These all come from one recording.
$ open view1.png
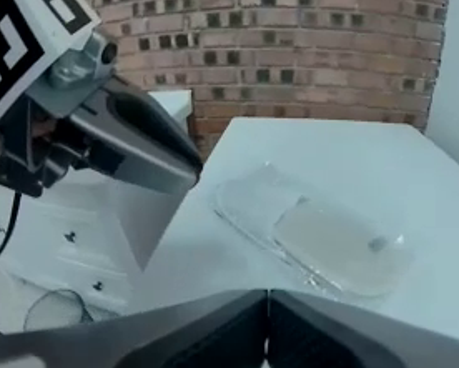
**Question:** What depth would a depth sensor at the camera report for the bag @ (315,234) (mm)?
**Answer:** 307 millimetres

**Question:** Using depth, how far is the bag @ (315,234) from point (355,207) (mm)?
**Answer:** 115 millimetres

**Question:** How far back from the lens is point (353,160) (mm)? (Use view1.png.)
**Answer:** 506 millimetres

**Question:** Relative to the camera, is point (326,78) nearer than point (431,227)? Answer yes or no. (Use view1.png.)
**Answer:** no

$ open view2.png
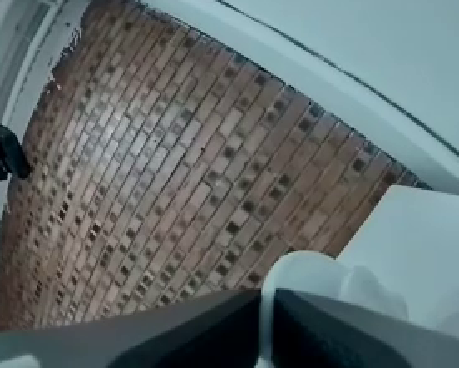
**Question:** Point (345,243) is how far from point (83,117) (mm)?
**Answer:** 1329 millimetres

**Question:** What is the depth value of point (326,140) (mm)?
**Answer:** 847 millimetres

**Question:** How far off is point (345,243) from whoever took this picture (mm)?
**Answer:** 857 millimetres

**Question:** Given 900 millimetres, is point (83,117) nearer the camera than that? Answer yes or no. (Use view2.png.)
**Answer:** no

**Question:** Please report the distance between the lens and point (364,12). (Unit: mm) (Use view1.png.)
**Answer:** 586 millimetres

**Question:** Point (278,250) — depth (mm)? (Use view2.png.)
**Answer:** 937 millimetres

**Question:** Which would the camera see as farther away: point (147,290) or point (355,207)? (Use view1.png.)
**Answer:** point (355,207)

